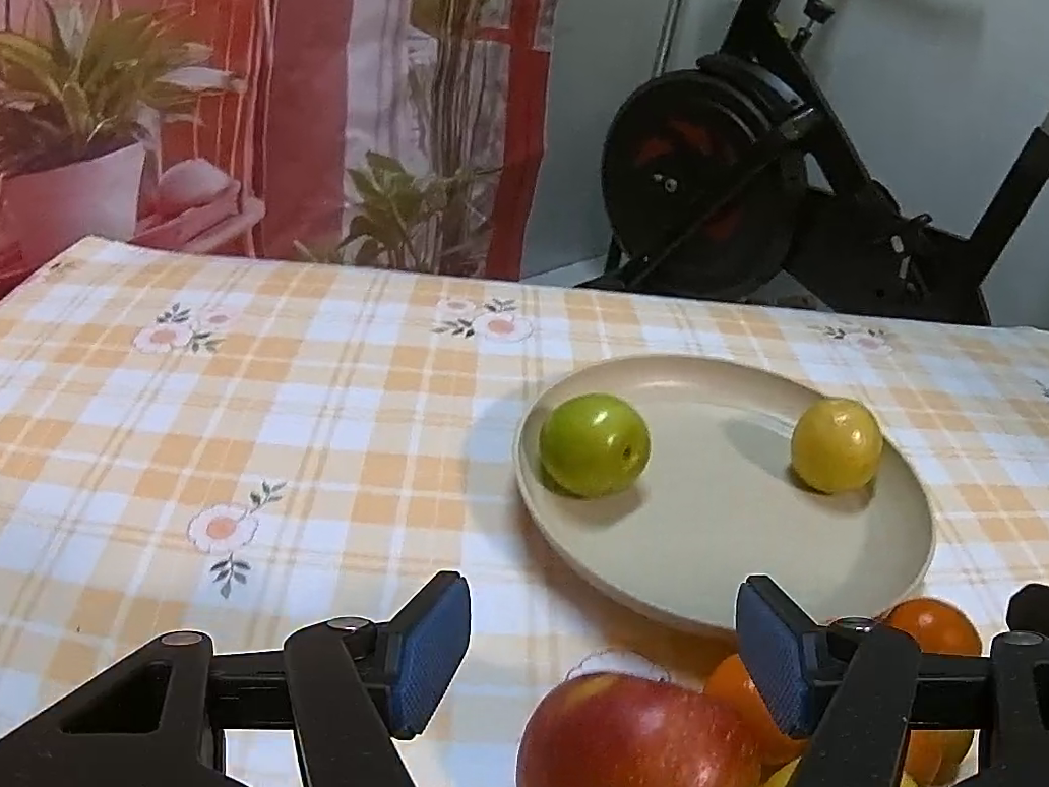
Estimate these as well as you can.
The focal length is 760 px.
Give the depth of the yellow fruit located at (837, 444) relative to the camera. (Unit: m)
Around 0.351m
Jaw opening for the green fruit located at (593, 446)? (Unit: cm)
Around 5.0cm
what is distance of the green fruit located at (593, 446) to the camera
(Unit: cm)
Around 31.9cm
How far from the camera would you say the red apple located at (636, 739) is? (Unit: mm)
Around 182mm
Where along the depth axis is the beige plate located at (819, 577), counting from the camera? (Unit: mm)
Around 318mm
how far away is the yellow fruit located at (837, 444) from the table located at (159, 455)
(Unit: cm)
Around 32.5cm
